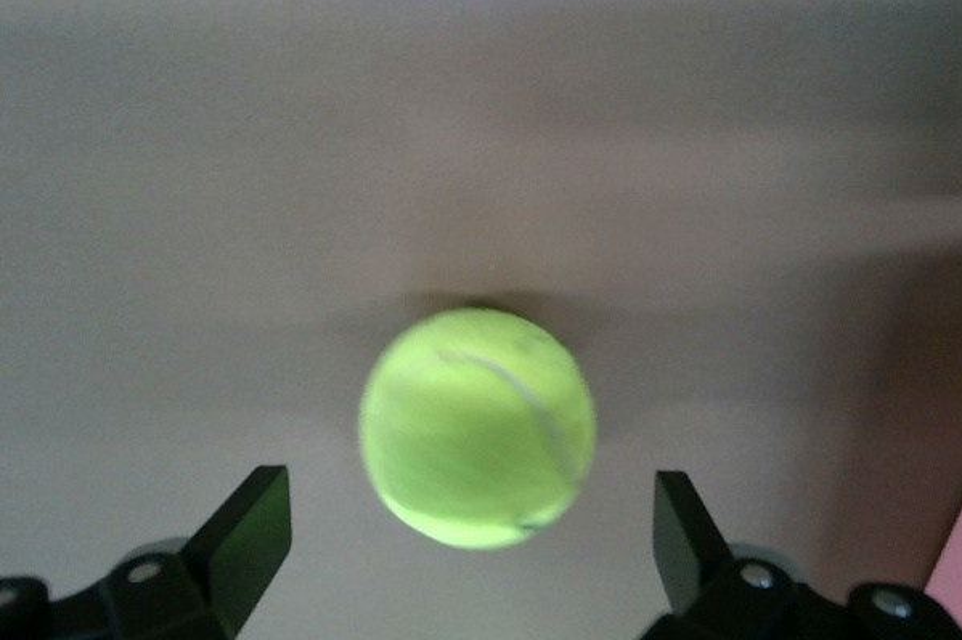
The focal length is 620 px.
offset from gripper axis to the tennis ball: Left: 0 mm and up: 14 mm.
the tennis ball camera distance: 167 mm.
